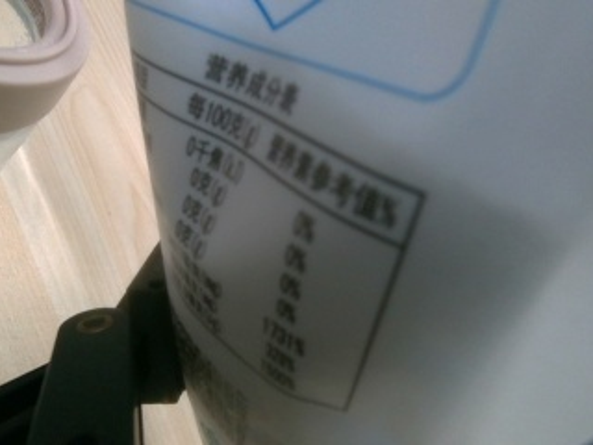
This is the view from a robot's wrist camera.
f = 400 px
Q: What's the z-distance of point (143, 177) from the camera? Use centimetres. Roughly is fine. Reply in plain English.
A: Point (143, 177) appears at a camera distance of 22 cm.
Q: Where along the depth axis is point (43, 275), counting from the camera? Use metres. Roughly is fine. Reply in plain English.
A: From the viewpoint of this photo, point (43, 275) is 0.15 m away.
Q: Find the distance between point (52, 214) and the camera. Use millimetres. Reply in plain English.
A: The depth of point (52, 214) is 165 mm.
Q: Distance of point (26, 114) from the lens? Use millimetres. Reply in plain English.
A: From where the picture was taken, point (26, 114) is about 78 mm away.
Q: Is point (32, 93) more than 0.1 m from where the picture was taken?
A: no
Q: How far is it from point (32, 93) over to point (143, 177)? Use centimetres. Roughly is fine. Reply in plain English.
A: Taking depth into account, point (32, 93) and point (143, 177) are 15 cm apart.
